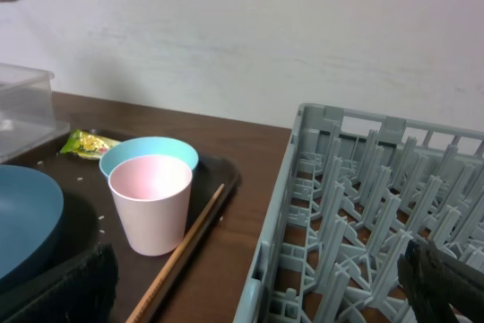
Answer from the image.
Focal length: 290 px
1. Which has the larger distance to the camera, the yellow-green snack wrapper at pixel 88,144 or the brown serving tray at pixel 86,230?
yellow-green snack wrapper
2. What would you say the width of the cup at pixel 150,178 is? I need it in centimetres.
6.2
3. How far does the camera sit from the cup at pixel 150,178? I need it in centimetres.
30.3
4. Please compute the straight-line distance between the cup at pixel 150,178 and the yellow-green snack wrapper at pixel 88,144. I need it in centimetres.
21.2
